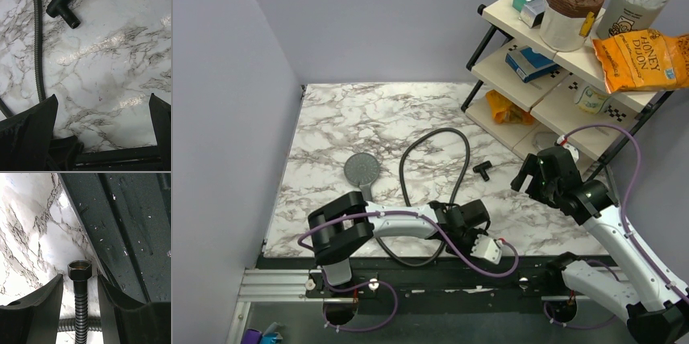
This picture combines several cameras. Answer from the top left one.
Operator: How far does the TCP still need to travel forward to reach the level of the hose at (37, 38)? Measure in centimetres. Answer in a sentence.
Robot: Projected onto the approach axis, the distance from the fingertips to the hose at (37, 38) comes to 19.4 cm.
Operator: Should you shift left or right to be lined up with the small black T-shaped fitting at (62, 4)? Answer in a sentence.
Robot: Compared with the jaws, the small black T-shaped fitting at (62, 4) is off to the left.
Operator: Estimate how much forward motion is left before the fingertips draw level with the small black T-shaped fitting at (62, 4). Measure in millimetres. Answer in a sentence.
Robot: The approach depth from the fingertips to the small black T-shaped fitting at (62, 4) is about 208 mm.
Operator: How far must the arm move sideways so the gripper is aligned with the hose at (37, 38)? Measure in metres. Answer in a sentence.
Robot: To line the gripper up with the hose at (37, 38), it needs to move 0.135 m to the left.
